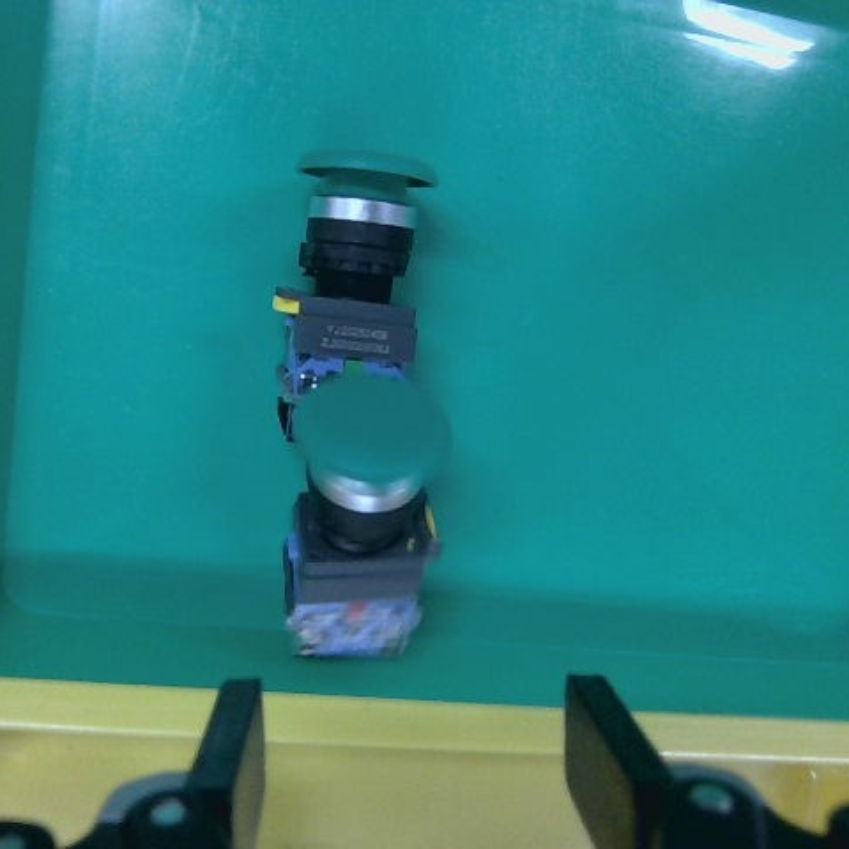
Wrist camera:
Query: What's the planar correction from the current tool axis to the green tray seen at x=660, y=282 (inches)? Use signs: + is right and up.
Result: [3.4, 3.6]
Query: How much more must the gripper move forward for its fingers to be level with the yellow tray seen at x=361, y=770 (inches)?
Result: 3.9
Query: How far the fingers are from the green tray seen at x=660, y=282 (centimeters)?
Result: 16.7
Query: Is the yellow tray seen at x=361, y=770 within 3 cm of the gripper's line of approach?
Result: no
